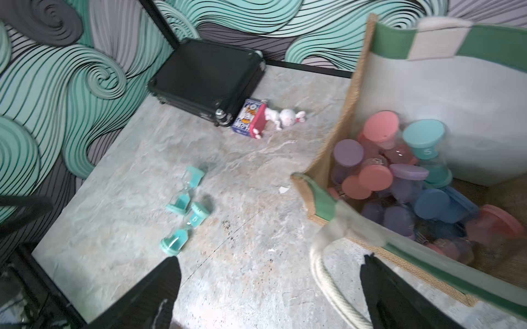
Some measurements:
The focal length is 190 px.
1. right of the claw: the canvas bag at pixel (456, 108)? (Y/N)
Y.
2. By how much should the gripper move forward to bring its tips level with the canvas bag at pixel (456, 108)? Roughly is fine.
15 centimetres.
